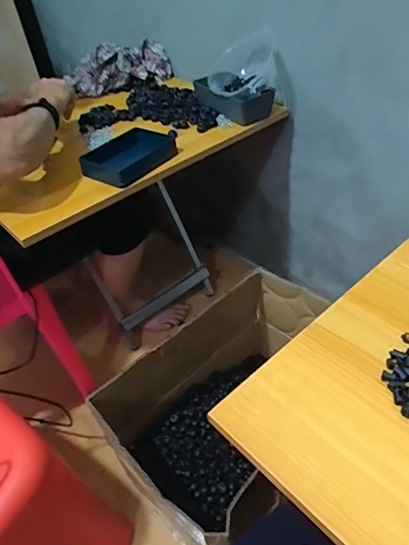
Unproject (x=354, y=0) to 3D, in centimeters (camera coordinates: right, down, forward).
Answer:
(24.5, -44.5, 71.7)

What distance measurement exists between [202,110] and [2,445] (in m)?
0.704

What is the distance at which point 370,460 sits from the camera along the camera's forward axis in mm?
362

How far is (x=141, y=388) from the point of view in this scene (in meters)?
0.771

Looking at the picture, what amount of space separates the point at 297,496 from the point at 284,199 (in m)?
0.839

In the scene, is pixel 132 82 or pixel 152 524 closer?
pixel 152 524

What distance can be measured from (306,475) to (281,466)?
0.069 ft

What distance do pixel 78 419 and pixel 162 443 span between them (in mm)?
283

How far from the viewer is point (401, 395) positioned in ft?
1.279

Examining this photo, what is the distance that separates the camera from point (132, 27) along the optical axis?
3.594 ft

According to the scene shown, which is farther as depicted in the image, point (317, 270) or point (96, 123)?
point (317, 270)

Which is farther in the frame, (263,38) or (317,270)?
(317,270)

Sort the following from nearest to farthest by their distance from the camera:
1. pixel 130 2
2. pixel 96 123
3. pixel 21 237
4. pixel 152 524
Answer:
pixel 21 237, pixel 152 524, pixel 96 123, pixel 130 2

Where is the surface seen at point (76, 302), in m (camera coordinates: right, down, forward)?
(-0.387, 0.092, 1.322)

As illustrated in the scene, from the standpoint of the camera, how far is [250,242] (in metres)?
1.237

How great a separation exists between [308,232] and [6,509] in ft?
2.650

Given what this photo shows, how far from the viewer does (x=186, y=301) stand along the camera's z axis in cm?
118.6

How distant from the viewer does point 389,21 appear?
0.689m

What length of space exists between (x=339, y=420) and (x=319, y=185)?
65.1 centimetres

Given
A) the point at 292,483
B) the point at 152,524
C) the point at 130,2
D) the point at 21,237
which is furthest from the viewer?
the point at 130,2

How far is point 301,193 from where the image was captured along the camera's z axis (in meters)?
1.004

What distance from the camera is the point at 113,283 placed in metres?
1.016

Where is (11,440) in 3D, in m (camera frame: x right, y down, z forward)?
(-0.267, 0.232, 0.605)
